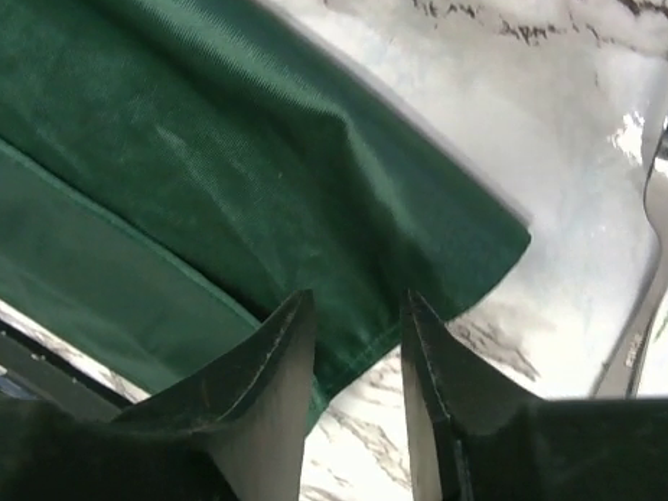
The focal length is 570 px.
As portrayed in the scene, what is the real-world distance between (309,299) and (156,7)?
0.270ft

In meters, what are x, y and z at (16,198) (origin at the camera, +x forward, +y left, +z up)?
(0.233, 0.126, 0.021)

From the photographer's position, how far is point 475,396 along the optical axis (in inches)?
3.12

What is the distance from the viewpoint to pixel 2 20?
17.5cm

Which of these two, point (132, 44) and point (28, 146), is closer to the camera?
point (132, 44)

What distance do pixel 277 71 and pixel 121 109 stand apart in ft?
0.213

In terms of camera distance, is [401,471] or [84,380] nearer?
[401,471]

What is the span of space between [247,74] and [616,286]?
4.60 inches

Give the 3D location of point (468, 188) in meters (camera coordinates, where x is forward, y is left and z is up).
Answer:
(0.150, -0.036, 0.017)

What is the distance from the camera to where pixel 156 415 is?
7.5 cm

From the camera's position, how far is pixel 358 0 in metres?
0.131

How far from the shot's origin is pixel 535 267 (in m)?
0.162

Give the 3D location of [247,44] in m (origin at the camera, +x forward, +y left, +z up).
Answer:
(0.141, 0.021, 0.052)

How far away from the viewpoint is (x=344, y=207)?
0.168m

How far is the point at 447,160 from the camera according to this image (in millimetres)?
149

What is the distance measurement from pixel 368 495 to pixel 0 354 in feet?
0.779

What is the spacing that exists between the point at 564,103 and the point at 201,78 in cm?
9.6

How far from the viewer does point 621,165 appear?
0.132 m

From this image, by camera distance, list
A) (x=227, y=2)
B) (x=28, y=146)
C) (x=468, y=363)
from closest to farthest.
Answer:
(x=468, y=363) < (x=227, y=2) < (x=28, y=146)

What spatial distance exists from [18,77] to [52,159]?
33 mm

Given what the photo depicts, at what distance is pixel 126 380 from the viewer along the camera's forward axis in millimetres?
313

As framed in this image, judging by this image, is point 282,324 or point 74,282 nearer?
point 282,324

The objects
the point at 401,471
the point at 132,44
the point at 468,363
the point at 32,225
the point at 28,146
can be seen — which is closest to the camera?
the point at 468,363
